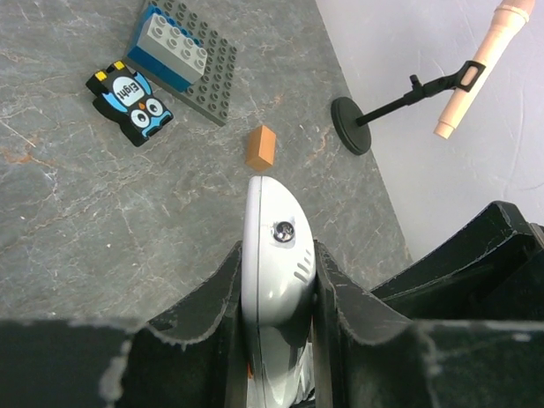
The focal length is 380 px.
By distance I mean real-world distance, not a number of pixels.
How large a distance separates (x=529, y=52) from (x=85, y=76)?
689 millimetres

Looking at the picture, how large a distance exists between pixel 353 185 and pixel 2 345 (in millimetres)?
648

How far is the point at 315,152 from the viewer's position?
59.6 cm

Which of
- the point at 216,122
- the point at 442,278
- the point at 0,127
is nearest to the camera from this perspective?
the point at 442,278

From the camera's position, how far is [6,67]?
29.5 cm

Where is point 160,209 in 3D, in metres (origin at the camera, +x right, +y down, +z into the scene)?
(-0.103, 0.005, 0.357)

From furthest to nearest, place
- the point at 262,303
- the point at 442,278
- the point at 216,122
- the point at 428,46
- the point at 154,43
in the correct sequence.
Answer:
the point at 428,46, the point at 216,122, the point at 154,43, the point at 442,278, the point at 262,303

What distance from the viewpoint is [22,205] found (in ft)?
0.898

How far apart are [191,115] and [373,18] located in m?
0.554

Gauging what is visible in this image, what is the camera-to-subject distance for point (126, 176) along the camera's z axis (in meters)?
0.342

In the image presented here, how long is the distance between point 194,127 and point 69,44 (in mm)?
137

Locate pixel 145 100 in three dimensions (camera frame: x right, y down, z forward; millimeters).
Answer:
(-117, -98, 359)

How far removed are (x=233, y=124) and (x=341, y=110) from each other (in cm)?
28.8

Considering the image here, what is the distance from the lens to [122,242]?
32.0 centimetres

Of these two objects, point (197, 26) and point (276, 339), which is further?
point (197, 26)

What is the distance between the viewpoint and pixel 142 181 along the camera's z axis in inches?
13.86

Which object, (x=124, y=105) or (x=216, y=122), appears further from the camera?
(x=216, y=122)

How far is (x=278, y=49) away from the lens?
24.00 inches

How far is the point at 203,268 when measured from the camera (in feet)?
1.219

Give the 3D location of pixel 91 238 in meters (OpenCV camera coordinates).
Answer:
(-0.141, 0.027, 0.302)

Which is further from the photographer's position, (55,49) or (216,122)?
(216,122)

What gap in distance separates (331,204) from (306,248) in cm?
49.0

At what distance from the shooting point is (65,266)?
0.283m
